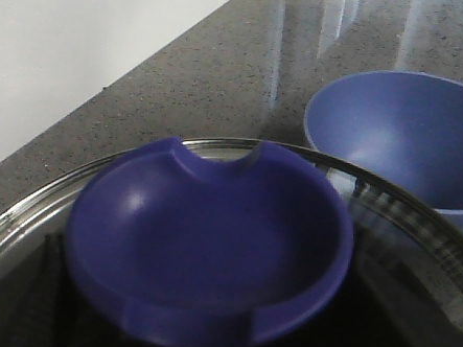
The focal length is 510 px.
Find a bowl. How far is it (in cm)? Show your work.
Location: (206, 256)
Opposite edges: (65, 240), (351, 252)
Size in the image = √((351 - 65)² + (252 - 240)²) = 286 px
Actual size ≈ 5.3 cm
Distance from the camera = focal length · actual size / size in the image = 510 · 5.3 / 286 = 9.5 cm
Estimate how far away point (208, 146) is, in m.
0.187
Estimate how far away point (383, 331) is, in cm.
8.1
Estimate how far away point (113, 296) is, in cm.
8.7
